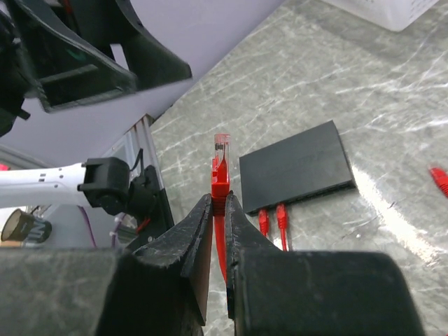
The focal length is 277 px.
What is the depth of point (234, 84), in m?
0.601
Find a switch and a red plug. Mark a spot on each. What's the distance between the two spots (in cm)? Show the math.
Switch: at (297, 168), depth ≈ 39.1 cm
Red plug: at (221, 168), depth ≈ 13.4 cm
Offset in the image plane ≈ 10.1 cm
Depth offset = 39.1 − 13.4 = 25.7 cm
Total distance = √(offset in the image plane² + depth offset²) = √(10.1² + 25.7²) = 27.6 cm
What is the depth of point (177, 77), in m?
0.255
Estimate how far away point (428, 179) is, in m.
0.316
